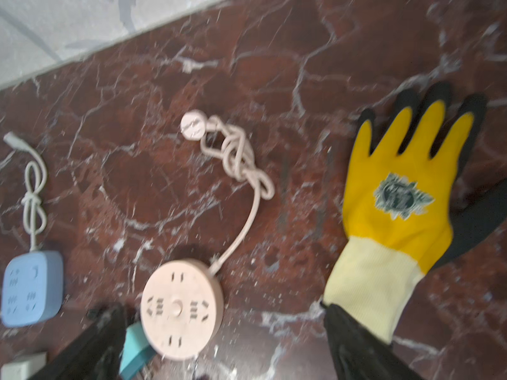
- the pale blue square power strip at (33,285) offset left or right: left 29.6 cm
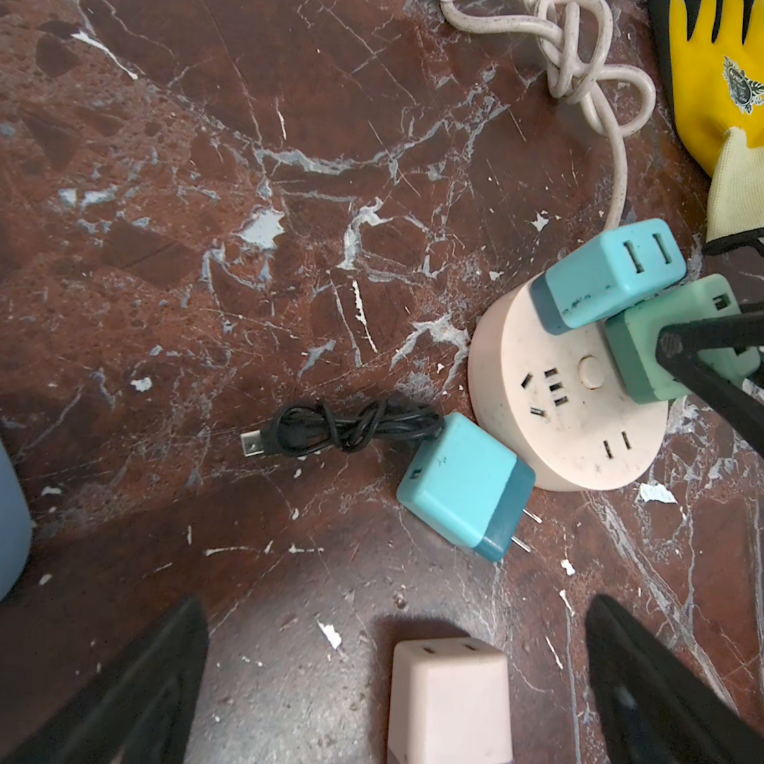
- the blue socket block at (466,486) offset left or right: right 2.8 cm
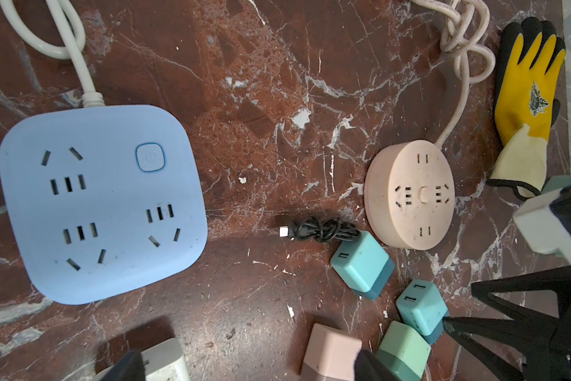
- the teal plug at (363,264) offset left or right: right 9.9 cm
